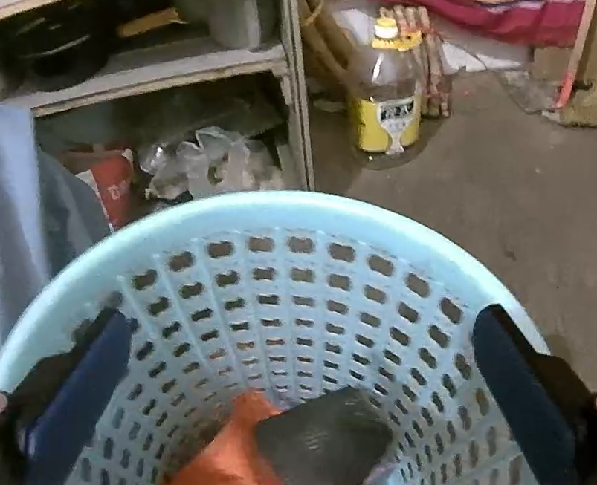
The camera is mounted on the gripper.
Of the pair the broom @ (594,92) and the dark grey pouch @ (323,448), the one farther out is the broom.
Between point (392,324) and the oil bottle @ (386,92), the nearer to the camera turns out to be point (392,324).
The camera depth at the light blue basket @ (268,205) is 24 cm.
Looking through the camera, the orange wrapper @ (224,472) is about 28 cm away.
